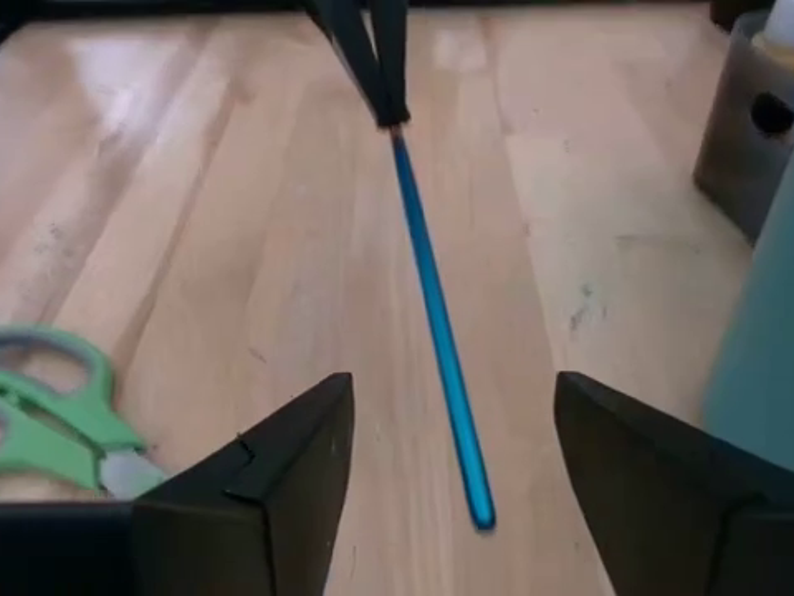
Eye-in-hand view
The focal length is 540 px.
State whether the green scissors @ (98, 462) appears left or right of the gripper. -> left
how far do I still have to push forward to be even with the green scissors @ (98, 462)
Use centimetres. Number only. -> 7.1
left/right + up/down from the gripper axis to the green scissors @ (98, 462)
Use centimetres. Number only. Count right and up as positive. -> -12.5, -7.2
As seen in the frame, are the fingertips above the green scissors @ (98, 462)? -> yes
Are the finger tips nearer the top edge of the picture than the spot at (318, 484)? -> yes
